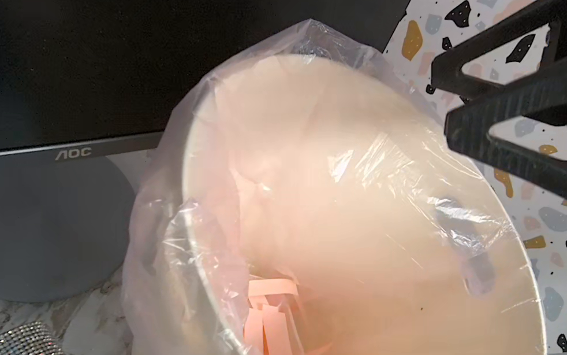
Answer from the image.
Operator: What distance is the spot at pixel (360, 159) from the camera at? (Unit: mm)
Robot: Roughly 317 mm.
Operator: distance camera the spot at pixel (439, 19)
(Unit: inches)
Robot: Roughly 29.1 in.
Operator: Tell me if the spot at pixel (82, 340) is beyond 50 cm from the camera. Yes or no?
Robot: No.
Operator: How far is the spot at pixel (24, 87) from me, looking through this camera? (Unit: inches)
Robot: Roughly 8.9 in.
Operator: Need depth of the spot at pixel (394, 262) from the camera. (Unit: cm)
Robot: Roughly 34.1 cm.
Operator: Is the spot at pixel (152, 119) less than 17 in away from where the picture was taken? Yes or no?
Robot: Yes.
